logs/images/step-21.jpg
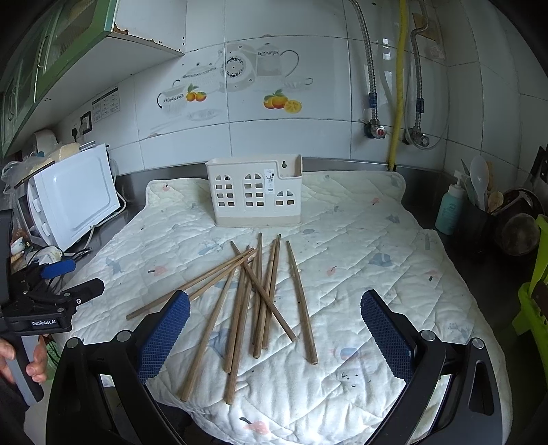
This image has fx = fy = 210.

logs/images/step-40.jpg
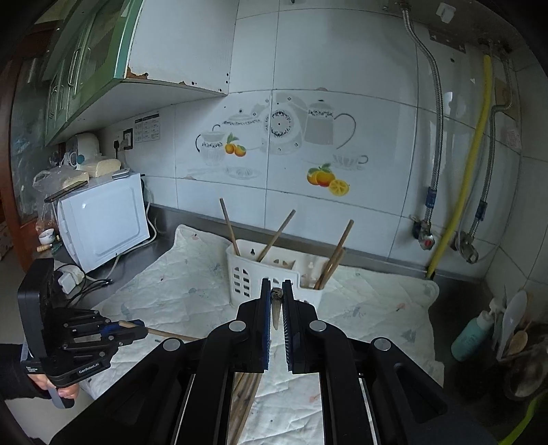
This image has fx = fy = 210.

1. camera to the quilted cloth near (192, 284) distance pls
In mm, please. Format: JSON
{"answer_mm": 496}
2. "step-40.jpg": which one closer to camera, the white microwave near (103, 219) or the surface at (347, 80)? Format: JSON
{"answer": "surface at (347, 80)"}
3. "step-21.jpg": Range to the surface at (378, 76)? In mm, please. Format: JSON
{"answer_mm": 388}
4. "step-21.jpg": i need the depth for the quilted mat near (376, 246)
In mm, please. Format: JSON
{"answer_mm": 363}
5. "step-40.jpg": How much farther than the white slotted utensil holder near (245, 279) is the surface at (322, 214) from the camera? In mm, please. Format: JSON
{"answer_mm": 91}
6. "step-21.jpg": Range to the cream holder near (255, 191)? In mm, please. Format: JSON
{"answer_mm": 412}
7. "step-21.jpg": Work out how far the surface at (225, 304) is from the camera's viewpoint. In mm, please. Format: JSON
{"answer_mm": 269}
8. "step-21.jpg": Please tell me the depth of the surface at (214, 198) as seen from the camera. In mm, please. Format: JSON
{"answer_mm": 431}
